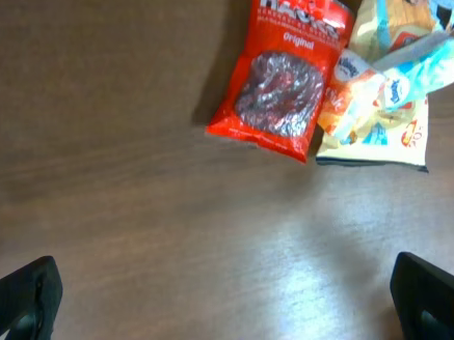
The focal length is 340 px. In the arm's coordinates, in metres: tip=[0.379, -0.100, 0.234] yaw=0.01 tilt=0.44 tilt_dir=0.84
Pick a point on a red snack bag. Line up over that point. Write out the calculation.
Red snack bag: at (300, 25)
Going straight down, the gripper lands at: (151, 154)
Offset right in the picture ~ 0.135 m
Offset up in the picture ~ 0.123 m
Picture right, in the arm's axes = (cos(yaw), sin(yaw)) = (cos(0.01), sin(0.01)) = (1.000, 0.010)
Picture up, in the arm's axes = (-sin(yaw), cos(yaw)) = (-0.010, 1.000)
Move = offset right * picture right + offset up * picture up = 0.135 * (1.000, 0.010) + 0.123 * (-0.010, 1.000) = (0.134, 0.124) m
Goal = tip + move = (0.379, -0.100) + (0.134, 0.124) = (0.513, 0.024) m
Length of the move = sqrt(0.134**2 + 0.124**2) = 0.183 m
Lined up already (within 0.02 m)? 0.183 >= 0.02, so no
